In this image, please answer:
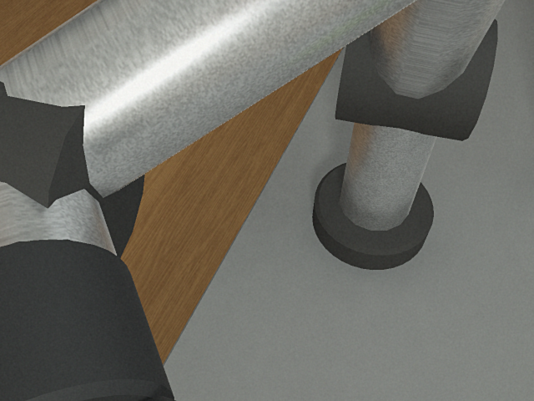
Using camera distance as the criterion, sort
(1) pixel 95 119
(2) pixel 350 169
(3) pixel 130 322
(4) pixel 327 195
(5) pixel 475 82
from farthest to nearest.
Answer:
1. (4) pixel 327 195
2. (2) pixel 350 169
3. (5) pixel 475 82
4. (1) pixel 95 119
5. (3) pixel 130 322

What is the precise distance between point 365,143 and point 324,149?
0.184 metres

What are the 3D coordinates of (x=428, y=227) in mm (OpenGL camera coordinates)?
(154, -26, -525)

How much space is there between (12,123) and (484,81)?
29.1 cm

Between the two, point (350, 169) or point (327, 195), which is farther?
point (327, 195)

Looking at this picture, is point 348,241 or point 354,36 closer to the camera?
point 354,36

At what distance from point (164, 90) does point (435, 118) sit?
0.238 meters

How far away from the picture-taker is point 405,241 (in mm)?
513

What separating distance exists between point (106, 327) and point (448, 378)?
38.7 centimetres

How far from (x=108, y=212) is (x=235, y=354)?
27.9 centimetres

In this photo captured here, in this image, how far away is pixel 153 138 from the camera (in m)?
0.213

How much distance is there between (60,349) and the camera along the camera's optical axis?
0.492 feet

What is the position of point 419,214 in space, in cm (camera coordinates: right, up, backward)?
(14.7, -1.3, -53.2)

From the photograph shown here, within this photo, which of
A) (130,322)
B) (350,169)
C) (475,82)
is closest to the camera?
(130,322)

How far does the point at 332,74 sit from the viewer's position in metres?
0.705

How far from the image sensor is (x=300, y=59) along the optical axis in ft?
0.708

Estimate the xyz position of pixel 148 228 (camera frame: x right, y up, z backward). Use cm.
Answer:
(-33.7, -7.9, -156.2)

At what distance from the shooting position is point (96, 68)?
7.84 inches

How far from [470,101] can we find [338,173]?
207mm

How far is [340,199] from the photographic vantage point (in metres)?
0.532

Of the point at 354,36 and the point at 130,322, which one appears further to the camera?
the point at 354,36

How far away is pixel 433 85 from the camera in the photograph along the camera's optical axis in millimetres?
357

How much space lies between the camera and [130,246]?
1525 mm
